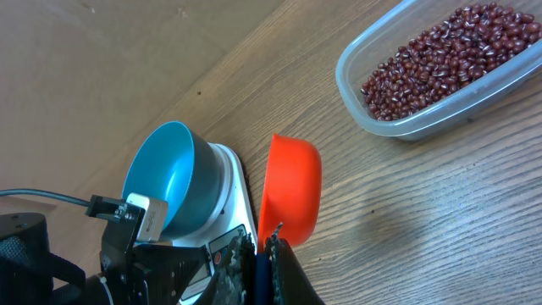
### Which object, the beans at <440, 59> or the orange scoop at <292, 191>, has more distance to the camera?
Of the beans at <440, 59> and the orange scoop at <292, 191>, the one with the larger depth is the beans.

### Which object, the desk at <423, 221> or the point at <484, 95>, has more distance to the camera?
Of the desk at <423, 221> and the point at <484, 95>, the one with the larger depth is the desk at <423, 221>.

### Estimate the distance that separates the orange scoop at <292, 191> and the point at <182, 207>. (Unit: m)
Between the orange scoop at <292, 191> and the point at <182, 207>, the distance is 0.213 m.

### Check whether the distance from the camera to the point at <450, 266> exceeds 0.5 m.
no

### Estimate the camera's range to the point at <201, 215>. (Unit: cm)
The z-distance from the camera to the point at <201, 215> is 34.6 cm.

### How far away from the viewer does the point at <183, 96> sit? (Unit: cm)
The point at <183, 96> sits 62.0 cm from the camera.

